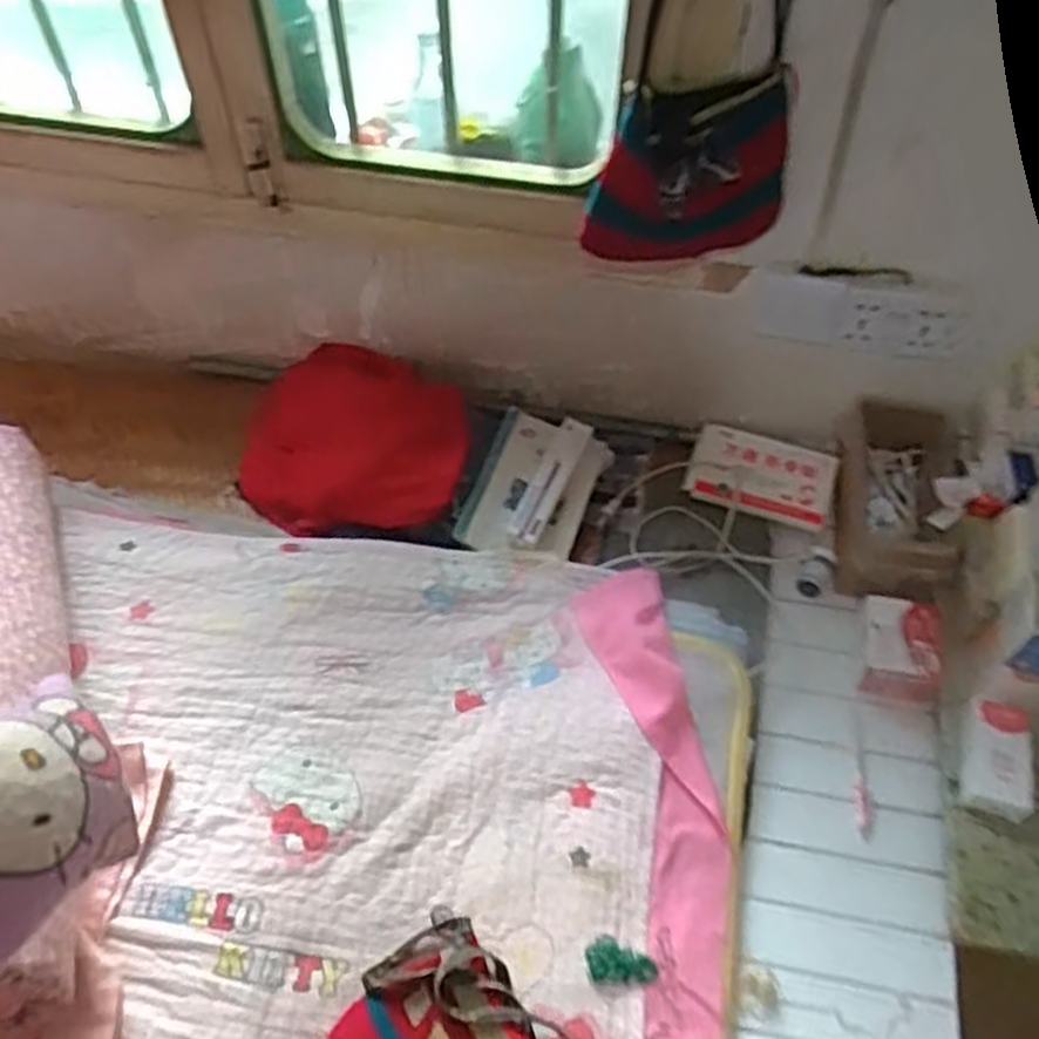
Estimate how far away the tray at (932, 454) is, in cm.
107.1
